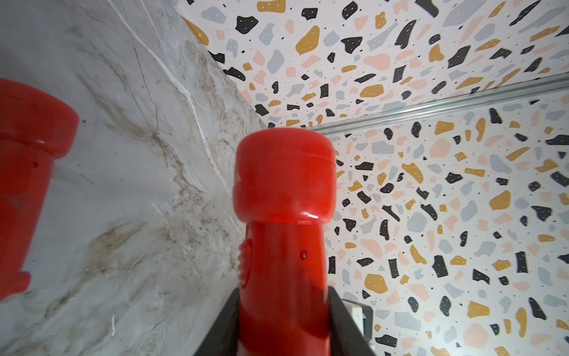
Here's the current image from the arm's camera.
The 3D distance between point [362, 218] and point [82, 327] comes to 66.0 cm.
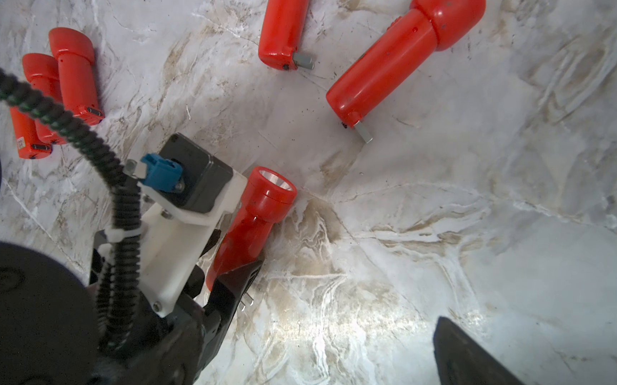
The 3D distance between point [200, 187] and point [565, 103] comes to 24.8 cm.
